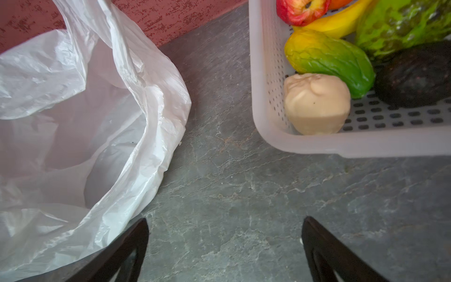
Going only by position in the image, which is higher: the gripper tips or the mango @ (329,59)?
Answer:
The mango @ (329,59) is higher in the image.
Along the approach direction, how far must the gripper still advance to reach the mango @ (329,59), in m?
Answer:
Depth-wise, along the approach, the mango @ (329,59) lies in front of the fingers by 0.153 m.
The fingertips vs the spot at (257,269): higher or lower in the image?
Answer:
In the image, the fingertips appear higher than the spot at (257,269).
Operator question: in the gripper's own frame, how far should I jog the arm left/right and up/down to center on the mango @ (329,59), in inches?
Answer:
The in-plane displacement from the gripper axis to the mango @ (329,59) amounts to 5.1 in to the right and 3.3 in up.
